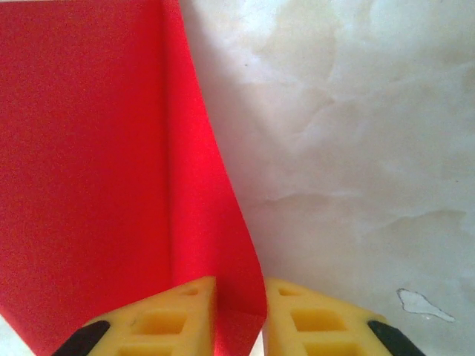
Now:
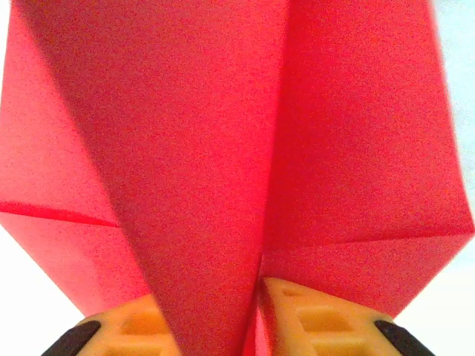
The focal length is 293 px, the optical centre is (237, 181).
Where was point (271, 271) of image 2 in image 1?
moved
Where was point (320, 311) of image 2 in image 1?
moved
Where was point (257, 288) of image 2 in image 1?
moved
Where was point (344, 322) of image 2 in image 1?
on the gripper
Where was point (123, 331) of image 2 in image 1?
on the gripper
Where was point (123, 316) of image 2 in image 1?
on the gripper
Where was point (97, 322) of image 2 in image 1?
on the gripper
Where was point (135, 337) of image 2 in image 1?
on the gripper
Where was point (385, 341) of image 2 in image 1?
on the gripper
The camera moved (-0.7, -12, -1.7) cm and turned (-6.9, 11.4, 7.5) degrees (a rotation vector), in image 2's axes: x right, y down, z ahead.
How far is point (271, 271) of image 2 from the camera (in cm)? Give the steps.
In image 1: it moved, so can't triangulate
Depth ≈ 8.8 cm
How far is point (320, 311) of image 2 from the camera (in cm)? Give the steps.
In image 1: it moved, so can't triangulate
Depth ≈ 7.1 cm
